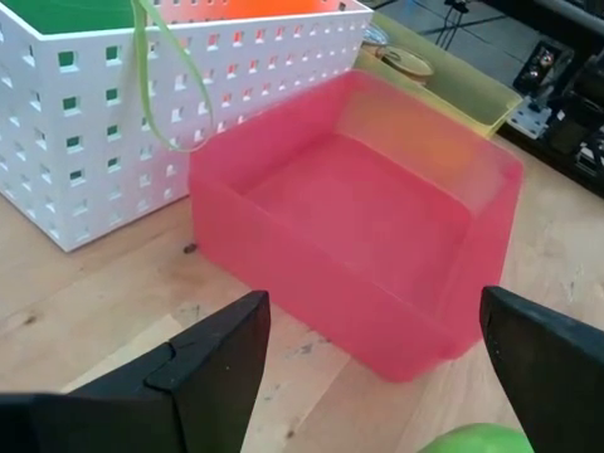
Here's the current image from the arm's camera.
How far is the pink bin @ 370,228 from me, looking through this camera? Write numbers in words. Answer: three hundred thirty-three millimetres
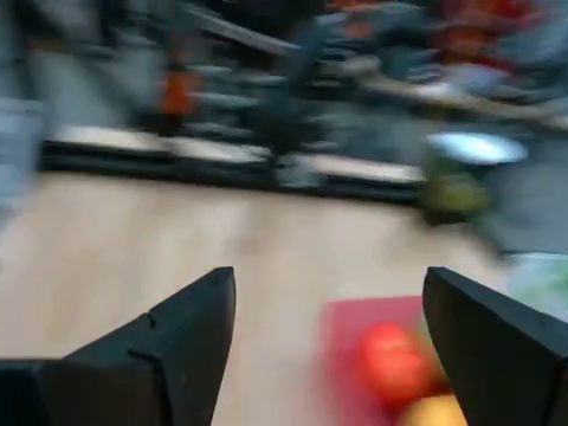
How far is pixel 433,221 from me, looking through this camera? Write numbers in words. Answer: six hundred seventy-nine millimetres
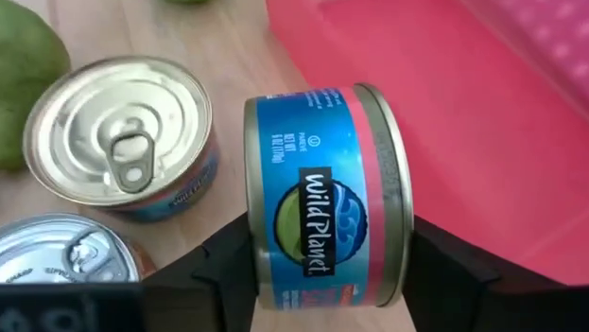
How far is the blue-labelled can @ 321,235 from me, looking through this camera? Write numbers in words. Answer: seventy-nine millimetres
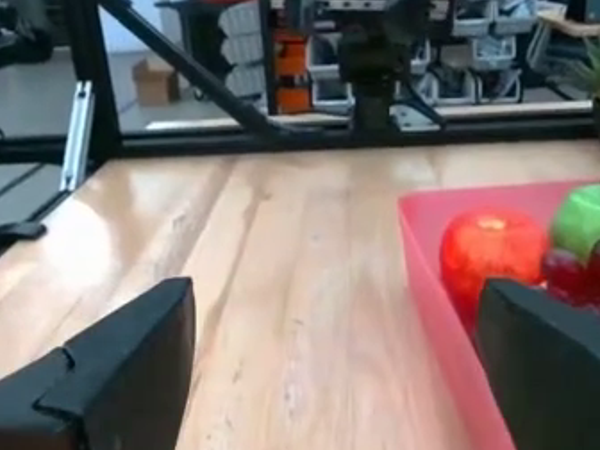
How far is the red fruit @ 499,258 from me, looking through this camera? Write numbers in words. Answer: three hundred fifty-six millimetres
